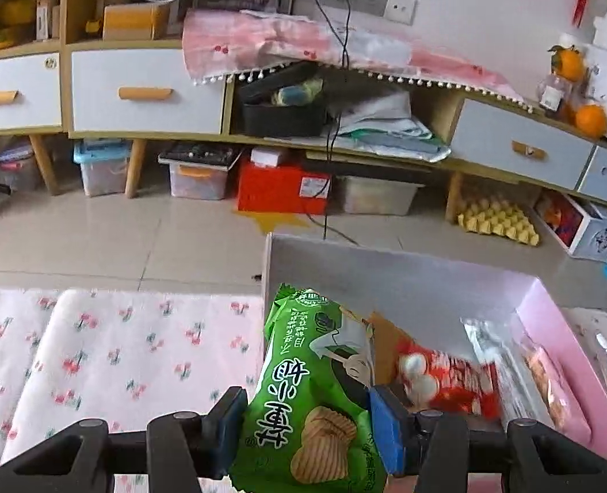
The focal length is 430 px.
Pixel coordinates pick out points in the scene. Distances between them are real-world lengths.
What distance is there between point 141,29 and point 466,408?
913 millimetres

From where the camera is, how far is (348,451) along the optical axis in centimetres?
12.3

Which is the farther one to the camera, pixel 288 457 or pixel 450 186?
pixel 450 186

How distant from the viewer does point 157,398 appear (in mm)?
237

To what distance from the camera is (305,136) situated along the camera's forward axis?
0.97 meters

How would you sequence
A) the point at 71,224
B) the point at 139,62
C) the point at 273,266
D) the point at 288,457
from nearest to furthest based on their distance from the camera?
the point at 288,457 → the point at 273,266 → the point at 139,62 → the point at 71,224

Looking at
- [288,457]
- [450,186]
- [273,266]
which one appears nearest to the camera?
[288,457]

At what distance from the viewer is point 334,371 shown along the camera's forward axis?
0.14 m

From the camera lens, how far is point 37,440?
0.634 ft

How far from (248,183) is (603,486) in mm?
1004

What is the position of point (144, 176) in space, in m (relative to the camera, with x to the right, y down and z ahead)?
(-0.418, -0.193, 1.073)

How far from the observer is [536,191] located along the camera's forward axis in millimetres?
1391

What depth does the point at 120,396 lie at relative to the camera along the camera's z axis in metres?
0.23

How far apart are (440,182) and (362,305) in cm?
96.2

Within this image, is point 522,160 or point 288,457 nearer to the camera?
point 288,457

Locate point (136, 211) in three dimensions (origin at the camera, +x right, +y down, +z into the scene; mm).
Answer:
(-409, -92, 997)

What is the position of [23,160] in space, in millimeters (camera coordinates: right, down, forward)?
(-727, -247, 935)

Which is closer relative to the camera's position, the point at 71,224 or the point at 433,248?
the point at 71,224

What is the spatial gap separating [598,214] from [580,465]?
139.0 centimetres

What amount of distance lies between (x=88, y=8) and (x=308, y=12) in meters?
0.56

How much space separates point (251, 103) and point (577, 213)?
41.45 inches

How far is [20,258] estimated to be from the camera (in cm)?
80.3

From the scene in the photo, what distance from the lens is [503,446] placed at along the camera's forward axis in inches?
3.25
